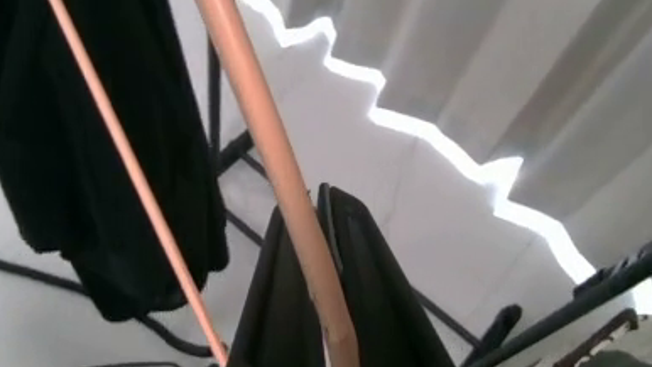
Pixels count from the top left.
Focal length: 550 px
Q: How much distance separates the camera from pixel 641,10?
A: 92.0 centimetres
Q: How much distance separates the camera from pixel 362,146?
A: 139.8 centimetres
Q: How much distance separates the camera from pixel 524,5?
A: 104.0 centimetres
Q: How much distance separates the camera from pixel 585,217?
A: 122.6 centimetres
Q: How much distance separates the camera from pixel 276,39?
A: 151.4 centimetres
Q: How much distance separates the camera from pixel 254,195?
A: 128.4 centimetres
